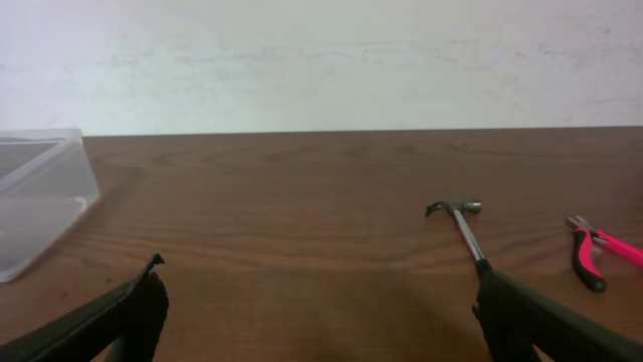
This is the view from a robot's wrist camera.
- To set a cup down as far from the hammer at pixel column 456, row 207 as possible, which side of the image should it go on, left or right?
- left
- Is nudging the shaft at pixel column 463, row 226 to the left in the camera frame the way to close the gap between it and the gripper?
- yes
